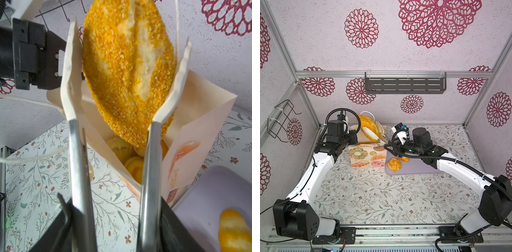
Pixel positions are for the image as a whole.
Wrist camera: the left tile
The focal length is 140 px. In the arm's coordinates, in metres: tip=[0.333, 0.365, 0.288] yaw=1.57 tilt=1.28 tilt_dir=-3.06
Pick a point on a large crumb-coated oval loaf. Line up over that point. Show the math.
Large crumb-coated oval loaf: at (126, 65)
Where the gripper would land: (152, 251)
Error right in the picture ~ 0.023 m (measured parallel to the ground, though from here the point appears left of the landing spot)
Error up in the picture ~ 0.080 m
Picture right, in the arm's axes = (cos(yaw), sin(yaw)) = (cos(1.57), sin(1.57)) = (0.001, 1.000)
Picture up, in the arm's axes = (-sin(yaw), cos(yaw)) = (-1.000, 0.001)
Move = error right * picture right + error up * picture up = 0.023 * (0.001, 1.000) + 0.080 * (-1.000, 0.001) = (-0.080, 0.023) m
Goal = tip + move = (0.333, 0.365) + (-0.080, 0.023) = (0.253, 0.388) m
Length of the move = sqrt((-0.080)**2 + 0.023**2) = 0.083 m
Lined up already (within 0.02 m)? 0.083 >= 0.02, so no
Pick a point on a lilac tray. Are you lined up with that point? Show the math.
Lilac tray: at (244, 196)
Where the gripper would land: (152, 251)
Error right in the picture ~ 0.200 m
Error up in the picture ~ 0.074 m
Picture right, in the arm's axes = (cos(yaw), sin(yaw)) = (cos(1.57), sin(1.57)) = (0.001, 1.000)
Picture up, in the arm's axes = (-sin(yaw), cos(yaw)) = (-1.000, 0.001)
Move = error right * picture right + error up * picture up = 0.200 * (0.001, 1.000) + 0.074 * (-1.000, 0.001) = (-0.074, 0.200) m
Goal = tip + move = (0.333, 0.365) + (-0.074, 0.200) = (0.259, 0.565) m
Length of the move = sqrt((-0.074)**2 + 0.200**2) = 0.213 m
Lined up (within 0.02 m)? 0.213 >= 0.02, so no
